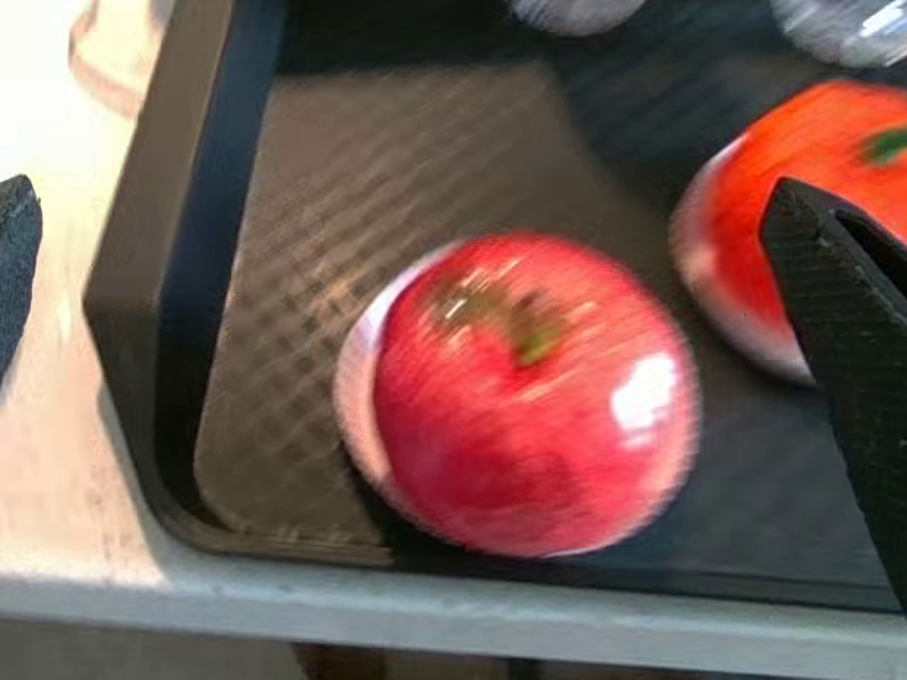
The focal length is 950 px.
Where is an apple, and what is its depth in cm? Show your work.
Pixel: (536, 401)
Edge pixels: (534, 234), (534, 556)
Size in pixels = 556 − 234 = 322 px
Actual size ≈ 8.5 cm
Distance = focal length × actual size / size in pixels = 950 × 8.5 / 322 = 25.1 cm
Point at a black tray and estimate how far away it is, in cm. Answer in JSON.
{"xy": [373, 126], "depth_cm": 37.3}
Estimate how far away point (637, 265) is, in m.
0.328
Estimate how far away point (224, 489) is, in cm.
29.0
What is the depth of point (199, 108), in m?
0.340
